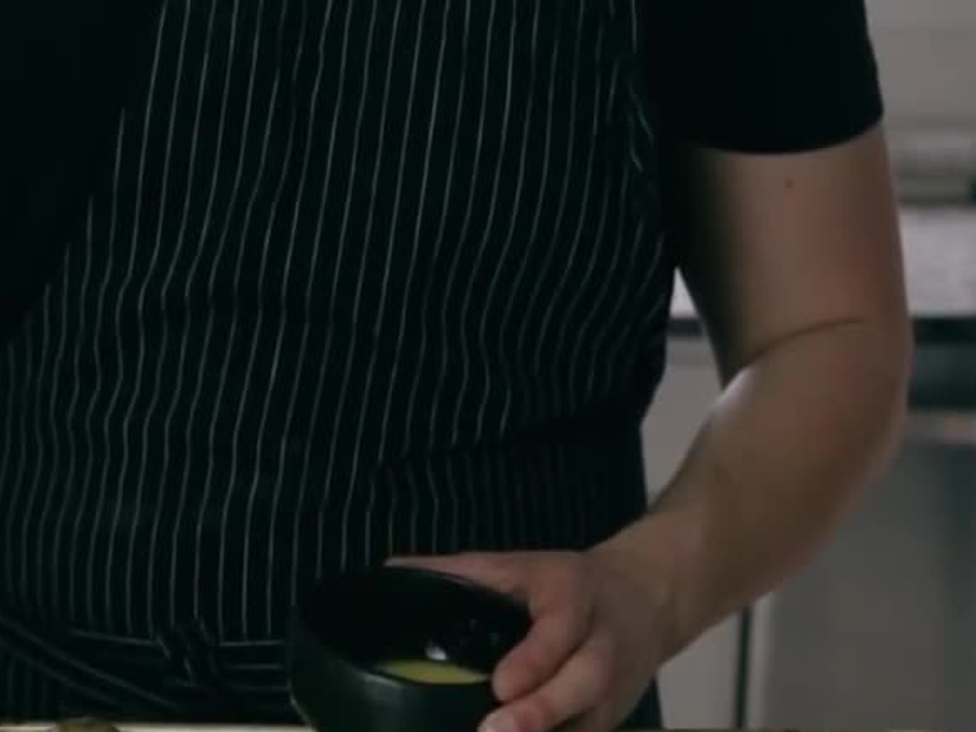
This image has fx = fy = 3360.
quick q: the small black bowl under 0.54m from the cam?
No
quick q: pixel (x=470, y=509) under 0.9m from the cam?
No
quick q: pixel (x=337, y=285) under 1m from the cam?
No
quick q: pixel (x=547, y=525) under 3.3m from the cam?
Yes
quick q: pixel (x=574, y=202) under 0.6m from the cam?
No
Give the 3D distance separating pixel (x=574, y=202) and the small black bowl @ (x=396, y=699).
They're about 0.34m apart.
